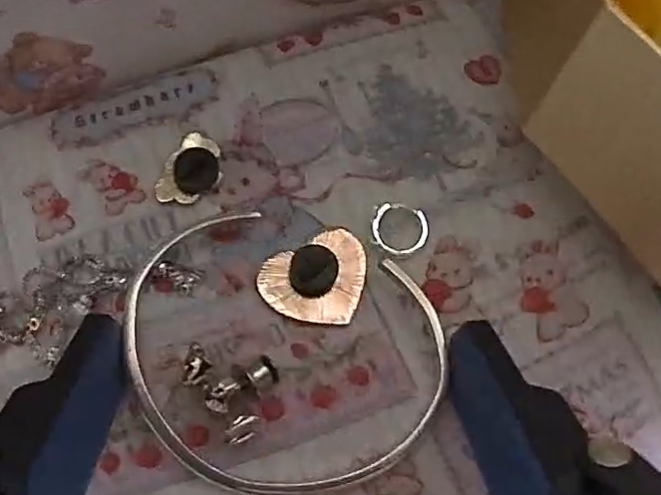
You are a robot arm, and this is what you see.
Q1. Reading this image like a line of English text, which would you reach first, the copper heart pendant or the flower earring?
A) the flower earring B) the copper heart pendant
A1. A) the flower earring

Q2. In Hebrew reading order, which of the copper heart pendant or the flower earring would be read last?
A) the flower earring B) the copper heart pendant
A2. A) the flower earring

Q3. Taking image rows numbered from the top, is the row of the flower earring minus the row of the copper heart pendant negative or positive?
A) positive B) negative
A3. B) negative

